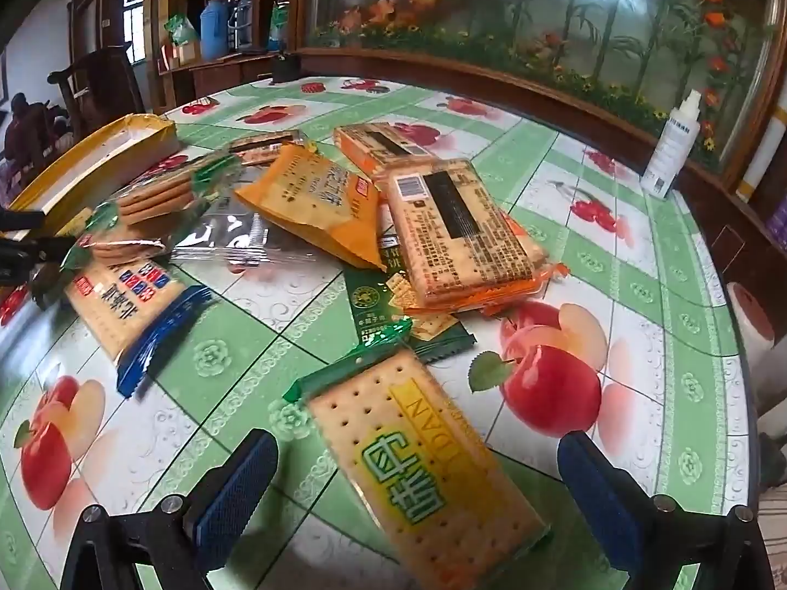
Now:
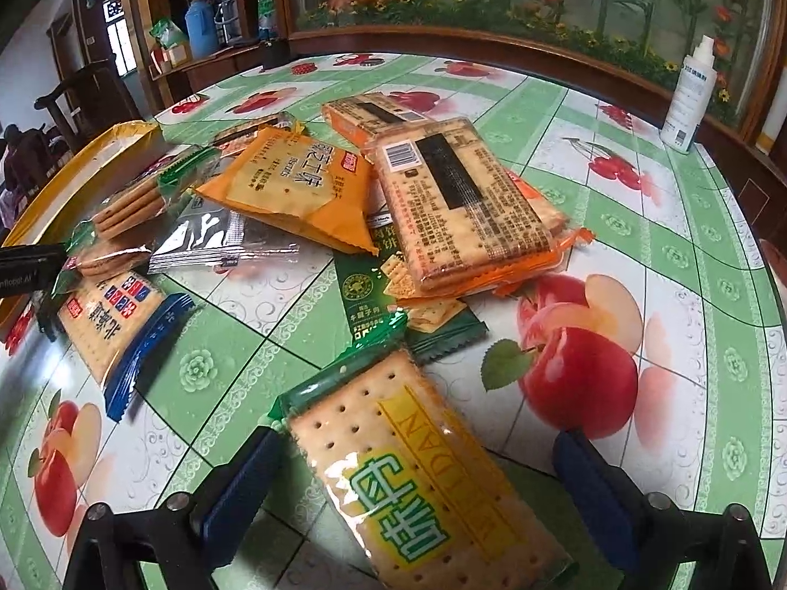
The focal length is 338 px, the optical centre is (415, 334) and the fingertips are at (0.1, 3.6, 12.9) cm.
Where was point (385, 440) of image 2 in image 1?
[394, 421]
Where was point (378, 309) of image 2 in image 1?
[384, 317]
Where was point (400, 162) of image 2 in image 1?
[409, 193]
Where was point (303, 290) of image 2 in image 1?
[314, 296]
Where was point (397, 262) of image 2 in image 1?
[400, 279]
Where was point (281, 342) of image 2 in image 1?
[294, 339]
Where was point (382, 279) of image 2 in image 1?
[387, 292]
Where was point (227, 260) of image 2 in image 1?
[248, 260]
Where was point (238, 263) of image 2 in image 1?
[258, 265]
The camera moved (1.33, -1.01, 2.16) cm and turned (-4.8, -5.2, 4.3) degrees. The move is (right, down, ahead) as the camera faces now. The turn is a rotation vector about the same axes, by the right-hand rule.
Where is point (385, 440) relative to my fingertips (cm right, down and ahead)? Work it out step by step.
Match in image 1: (394, 421)
Lens distortion: small
With the camera's turn undone = (394, 421) rotated by (4.8, 5.2, -4.3) degrees = (430, 391)
Disparity in y = 391 - 440 = -49 px
Pixels from centre = 391 - 334 = 57 px
Depth = (focal length * move down - pixels from centre * move ahead) / disparity = (338 * (-1.01) - 57 * 2.16) / (-49) = (-341.38 - 123.12) / (-49) = -464.5 / (-49) = 9.5 cm
Right of the camera = (x - centre x) * depth / focal length = (385 - 415) * 9.5 / 338 = -0.8 cm
Down from the camera = (y - centre y) * depth / focal length = (440 - 334) * 9.5 / 338 = 3.0 cm
Offset = (right, down, depth) - fingertips = (-0.8, 3.0, 9.5) - (0.1, 3.6, 12.9) = (-0.9, -0.6, -3.4) cm
Between the fingers? maybe
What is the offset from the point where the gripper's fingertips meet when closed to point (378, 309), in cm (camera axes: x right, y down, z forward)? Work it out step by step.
Match in image 1: (384, 317)
Lens distortion: small
With the camera's turn undone = (384, 317) rotated by (4.8, 5.2, -4.3) degrees = (412, 290)
Disparity in x = 412 - 378 = 34 px
Pixels from centre = 412 - 415 = -3 px
Depth = (focal length * move right - pixels from centre * move ahead) / disparity = (338 * 1.33 - (-3) * 2.16) / 34 = (449.54 - (-6.48)) / 34 = 456.02 / 34 = 13.4 cm
Right of the camera = (x - centre x) * depth / focal length = (378 - 415) * 13.4 / 338 = -1.5 cm
Down from the camera = (y - centre y) * depth / focal length = (309 - 334) * 13.4 / 338 = -1.0 cm
Offset = (right, down, depth) - fingertips = (-1.5, -1.0, 13.4) - (0.1, 3.6, 12.9) = (-1.6, -4.6, 0.5) cm
Between the fingers? no
